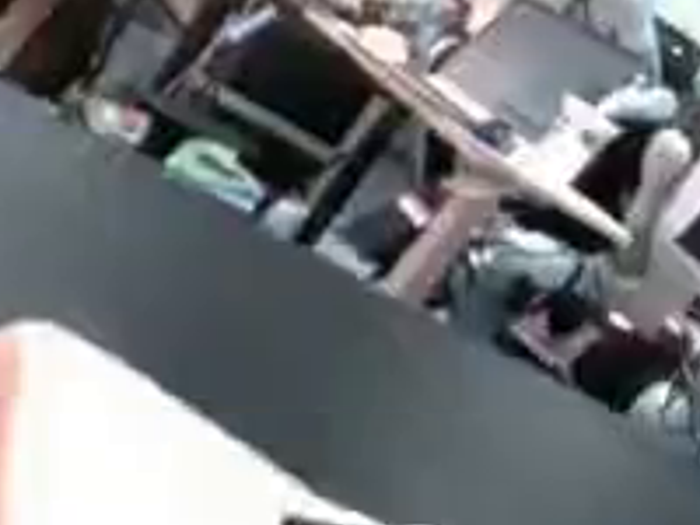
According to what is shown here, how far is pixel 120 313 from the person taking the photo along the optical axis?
0.392 metres

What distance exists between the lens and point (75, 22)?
1.658 meters

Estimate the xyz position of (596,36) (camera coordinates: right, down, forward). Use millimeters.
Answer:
(400, -385, 2152)

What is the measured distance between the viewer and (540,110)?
2.051 metres

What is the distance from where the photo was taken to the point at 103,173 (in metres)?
0.506

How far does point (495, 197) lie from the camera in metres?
1.955

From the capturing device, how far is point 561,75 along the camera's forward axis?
212.9 centimetres

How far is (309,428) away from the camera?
41.3 cm

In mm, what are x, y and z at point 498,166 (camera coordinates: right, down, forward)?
(215, -149, 1913)

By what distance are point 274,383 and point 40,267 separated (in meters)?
0.099

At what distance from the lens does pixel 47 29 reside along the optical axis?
1661 mm

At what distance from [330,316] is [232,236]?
58 millimetres
